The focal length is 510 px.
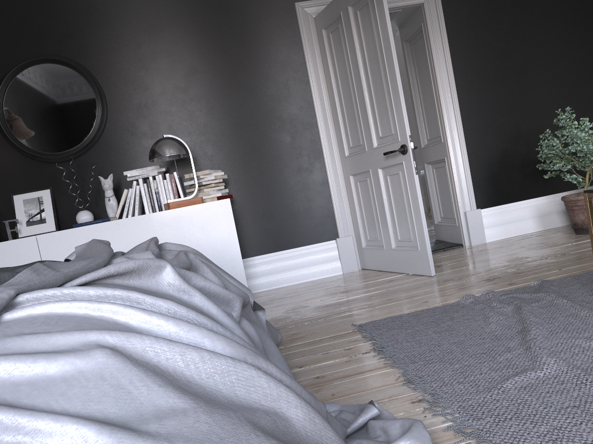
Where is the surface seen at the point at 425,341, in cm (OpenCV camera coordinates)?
(61, 52, 242)

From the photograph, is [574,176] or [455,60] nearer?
[574,176]

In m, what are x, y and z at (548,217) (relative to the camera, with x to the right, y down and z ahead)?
(2.50, -0.15, 5.10)

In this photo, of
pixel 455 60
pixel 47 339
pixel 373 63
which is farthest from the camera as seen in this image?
pixel 455 60

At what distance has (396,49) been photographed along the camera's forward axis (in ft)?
33.4

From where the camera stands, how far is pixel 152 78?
4.55 metres

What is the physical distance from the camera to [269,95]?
470cm

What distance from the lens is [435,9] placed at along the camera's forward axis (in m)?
4.87

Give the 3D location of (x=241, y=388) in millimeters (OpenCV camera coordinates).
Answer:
(-111, 315, 1031)

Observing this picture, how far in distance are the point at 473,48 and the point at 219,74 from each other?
2.45 m

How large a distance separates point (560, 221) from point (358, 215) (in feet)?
6.84

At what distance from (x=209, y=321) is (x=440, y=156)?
14.3 ft

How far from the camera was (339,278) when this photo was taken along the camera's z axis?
15.1 ft

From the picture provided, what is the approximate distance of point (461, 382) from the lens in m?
1.90

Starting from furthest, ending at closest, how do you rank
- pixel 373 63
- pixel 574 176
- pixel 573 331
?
pixel 574 176, pixel 373 63, pixel 573 331

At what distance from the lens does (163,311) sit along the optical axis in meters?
1.23

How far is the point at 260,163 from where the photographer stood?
471 centimetres

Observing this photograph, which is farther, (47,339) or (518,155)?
(518,155)

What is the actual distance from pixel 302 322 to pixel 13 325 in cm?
237

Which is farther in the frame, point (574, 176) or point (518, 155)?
point (518, 155)

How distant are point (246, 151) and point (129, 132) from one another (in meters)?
1.04

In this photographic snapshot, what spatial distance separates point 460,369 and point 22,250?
3.28 metres

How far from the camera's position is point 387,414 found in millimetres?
1739
